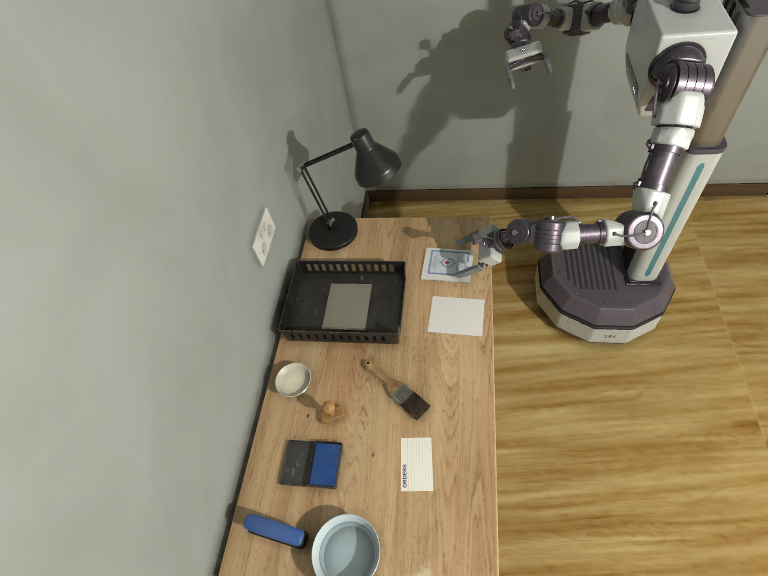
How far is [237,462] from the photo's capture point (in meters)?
1.247

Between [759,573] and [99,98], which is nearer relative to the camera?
[99,98]

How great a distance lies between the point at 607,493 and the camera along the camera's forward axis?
1790 mm

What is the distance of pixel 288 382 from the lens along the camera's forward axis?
1.357m

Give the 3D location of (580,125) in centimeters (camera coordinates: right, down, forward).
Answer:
(91.0, -75.3, 228.9)

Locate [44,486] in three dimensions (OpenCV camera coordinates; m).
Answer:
(-0.463, 0.270, 0.673)

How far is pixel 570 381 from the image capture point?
6.736ft

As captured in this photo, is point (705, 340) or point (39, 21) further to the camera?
point (705, 340)

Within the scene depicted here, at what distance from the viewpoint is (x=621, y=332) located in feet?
6.557

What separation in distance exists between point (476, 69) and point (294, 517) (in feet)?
6.113

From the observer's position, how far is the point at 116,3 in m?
0.798

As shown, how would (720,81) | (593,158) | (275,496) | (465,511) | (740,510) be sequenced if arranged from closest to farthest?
(465,511)
(275,496)
(720,81)
(740,510)
(593,158)

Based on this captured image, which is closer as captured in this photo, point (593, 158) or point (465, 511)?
point (465, 511)

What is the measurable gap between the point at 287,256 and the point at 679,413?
5.281ft

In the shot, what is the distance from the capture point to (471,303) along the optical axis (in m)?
1.449

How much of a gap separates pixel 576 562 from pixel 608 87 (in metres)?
1.875

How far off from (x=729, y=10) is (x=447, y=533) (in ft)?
4.767

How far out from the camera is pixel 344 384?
1349mm

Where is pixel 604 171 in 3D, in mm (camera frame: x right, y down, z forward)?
(1110, -587, 2488)

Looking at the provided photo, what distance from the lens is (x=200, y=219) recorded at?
105.8 centimetres

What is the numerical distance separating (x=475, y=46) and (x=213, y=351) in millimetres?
1653

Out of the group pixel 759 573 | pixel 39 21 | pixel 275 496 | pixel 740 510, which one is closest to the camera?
pixel 39 21

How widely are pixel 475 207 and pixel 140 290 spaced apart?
2.097 metres
